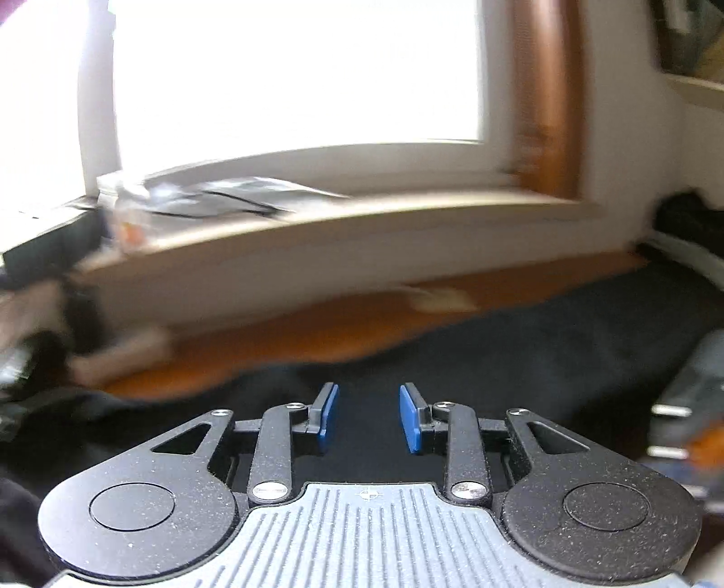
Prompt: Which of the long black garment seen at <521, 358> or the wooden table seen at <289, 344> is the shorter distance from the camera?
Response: the long black garment

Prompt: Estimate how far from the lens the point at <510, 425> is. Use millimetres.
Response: 88 millimetres

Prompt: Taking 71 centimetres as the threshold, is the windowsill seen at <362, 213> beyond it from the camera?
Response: nope

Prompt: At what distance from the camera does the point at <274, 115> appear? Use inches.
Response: 16.4 inches

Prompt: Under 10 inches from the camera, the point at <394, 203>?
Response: nope

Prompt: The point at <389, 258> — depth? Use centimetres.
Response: 44.4 centimetres

